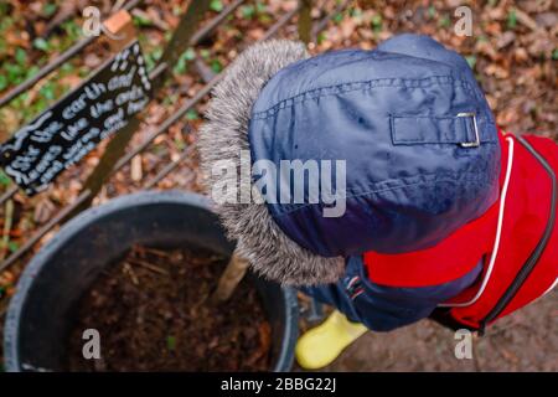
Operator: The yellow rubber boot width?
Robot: 5.9 cm
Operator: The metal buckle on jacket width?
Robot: 1.9 cm
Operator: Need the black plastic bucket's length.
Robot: 38.8 cm
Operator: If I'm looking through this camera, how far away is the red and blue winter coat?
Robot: 70.3 cm
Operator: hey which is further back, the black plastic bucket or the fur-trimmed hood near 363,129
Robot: The black plastic bucket
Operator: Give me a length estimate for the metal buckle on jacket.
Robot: 3.2 cm
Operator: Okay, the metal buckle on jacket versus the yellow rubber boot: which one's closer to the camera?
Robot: The metal buckle on jacket
